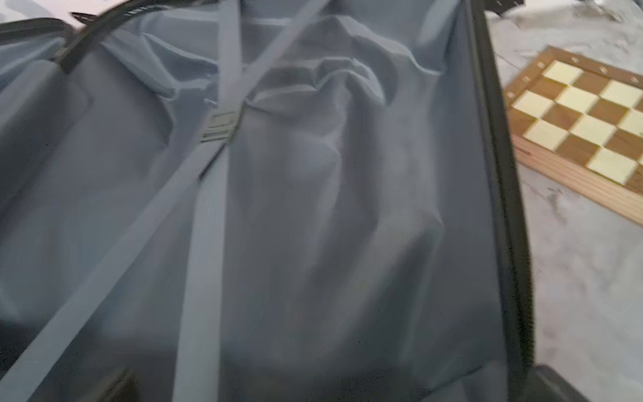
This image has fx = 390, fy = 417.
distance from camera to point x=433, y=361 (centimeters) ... 24
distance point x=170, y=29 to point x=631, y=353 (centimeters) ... 49
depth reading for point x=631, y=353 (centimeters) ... 25
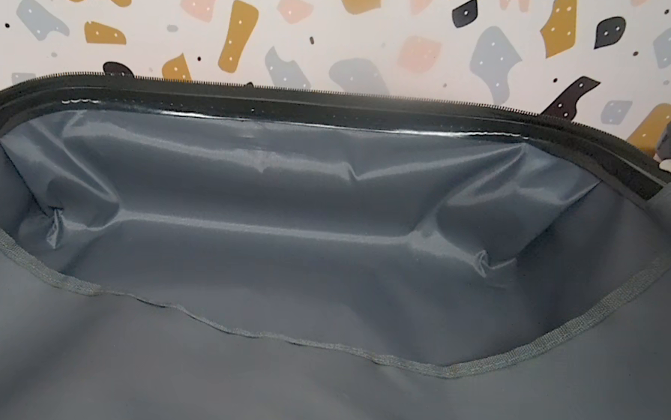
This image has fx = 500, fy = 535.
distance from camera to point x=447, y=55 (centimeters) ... 45
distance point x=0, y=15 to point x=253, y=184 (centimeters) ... 23
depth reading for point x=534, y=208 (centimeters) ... 40
